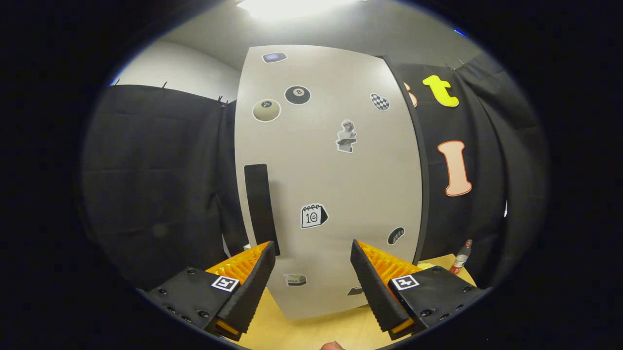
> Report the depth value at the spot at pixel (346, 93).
0.266 m.
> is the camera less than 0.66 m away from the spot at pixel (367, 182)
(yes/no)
Yes.
